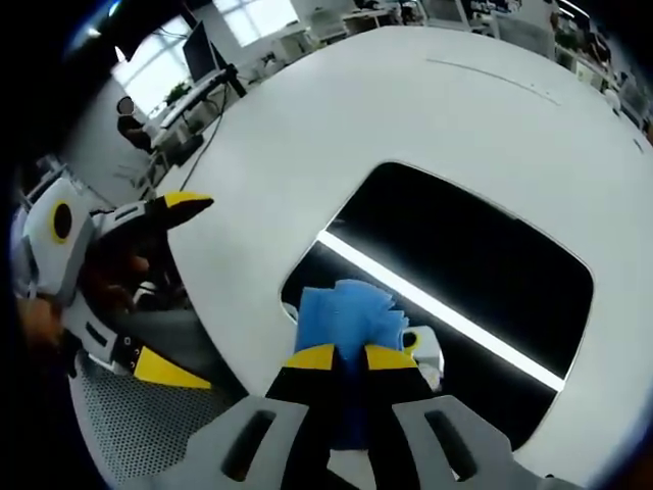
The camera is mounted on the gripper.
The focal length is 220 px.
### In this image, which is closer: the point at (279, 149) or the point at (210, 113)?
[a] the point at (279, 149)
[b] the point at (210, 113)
a

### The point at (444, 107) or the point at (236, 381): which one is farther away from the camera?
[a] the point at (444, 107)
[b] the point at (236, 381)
a

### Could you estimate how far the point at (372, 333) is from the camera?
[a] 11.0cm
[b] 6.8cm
a

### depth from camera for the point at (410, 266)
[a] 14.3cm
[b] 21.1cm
a

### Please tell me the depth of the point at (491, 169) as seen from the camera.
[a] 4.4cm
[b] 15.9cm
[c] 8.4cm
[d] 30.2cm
b

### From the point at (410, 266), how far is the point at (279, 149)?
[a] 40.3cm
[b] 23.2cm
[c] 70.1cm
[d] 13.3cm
b

